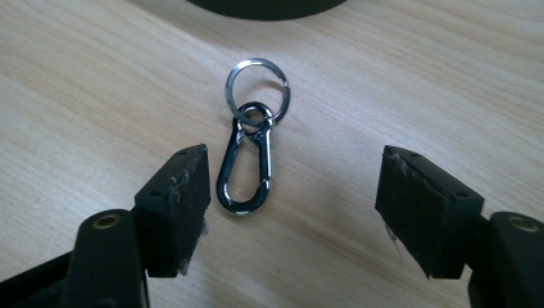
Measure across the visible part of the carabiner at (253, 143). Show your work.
Actual size ≈ 4.8 cm
Edges: (235, 213), (264, 105)
Apparent size = √((264 - 235)² + (213 - 105)²) = 112 px
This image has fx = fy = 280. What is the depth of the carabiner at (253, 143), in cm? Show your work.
Depth = focal length · actual size / apparent size = 280 · 4.8 / 112 = 12.0 cm
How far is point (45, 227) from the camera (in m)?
0.117
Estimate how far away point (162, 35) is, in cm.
13.5
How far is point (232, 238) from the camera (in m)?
0.118
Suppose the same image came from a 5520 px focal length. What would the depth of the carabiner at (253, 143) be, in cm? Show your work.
Depth = focal length · actual size / apparent size = 5520 · 4.8 / 112 = 236.6 cm
